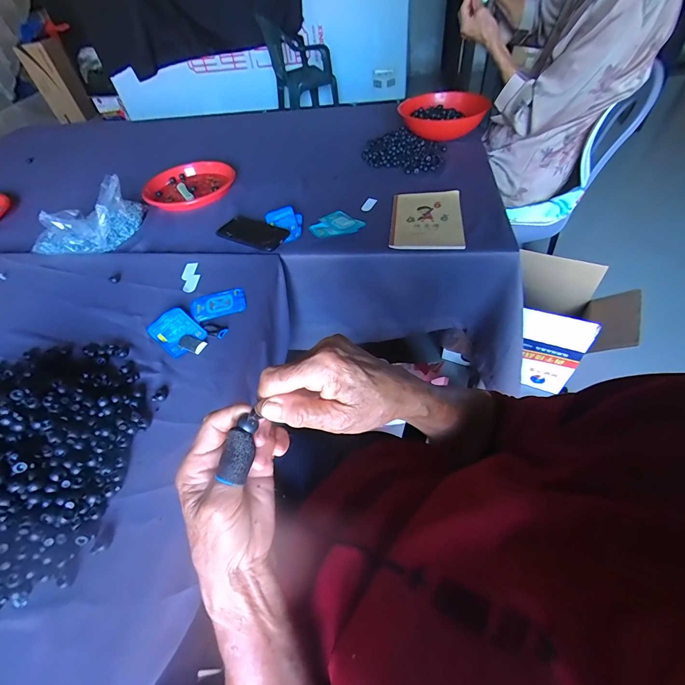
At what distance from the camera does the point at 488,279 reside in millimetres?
700

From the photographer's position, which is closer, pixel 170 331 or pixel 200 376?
pixel 200 376

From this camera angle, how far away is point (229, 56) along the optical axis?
7.337ft

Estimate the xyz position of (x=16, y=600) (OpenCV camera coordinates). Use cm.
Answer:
(-33.2, 26.3, 35.8)

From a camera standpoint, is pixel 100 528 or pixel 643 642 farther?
pixel 100 528

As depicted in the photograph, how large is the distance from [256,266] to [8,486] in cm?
47.9

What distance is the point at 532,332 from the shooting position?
0.917 metres

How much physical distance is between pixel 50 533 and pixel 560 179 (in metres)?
1.246

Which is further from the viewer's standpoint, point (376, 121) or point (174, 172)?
point (376, 121)

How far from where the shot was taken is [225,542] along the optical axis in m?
0.231

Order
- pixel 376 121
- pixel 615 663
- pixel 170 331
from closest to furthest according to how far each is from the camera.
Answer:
pixel 615 663 < pixel 170 331 < pixel 376 121

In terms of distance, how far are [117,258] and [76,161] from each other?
2.170 feet

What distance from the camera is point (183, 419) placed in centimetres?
48.0

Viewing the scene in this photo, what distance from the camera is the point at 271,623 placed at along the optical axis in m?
0.253

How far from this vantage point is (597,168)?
1.751 m

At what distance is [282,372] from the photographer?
0.242m

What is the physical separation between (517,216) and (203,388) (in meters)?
0.957

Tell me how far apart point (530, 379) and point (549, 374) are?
5.9 centimetres

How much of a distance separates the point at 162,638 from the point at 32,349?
501 millimetres

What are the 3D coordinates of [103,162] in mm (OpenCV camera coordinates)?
(-796, -599, 1171)

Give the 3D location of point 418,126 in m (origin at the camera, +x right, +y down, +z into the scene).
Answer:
(0.207, -0.586, 0.952)

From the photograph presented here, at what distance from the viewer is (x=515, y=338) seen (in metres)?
0.760

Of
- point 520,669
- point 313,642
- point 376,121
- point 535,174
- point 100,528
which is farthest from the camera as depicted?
point 376,121
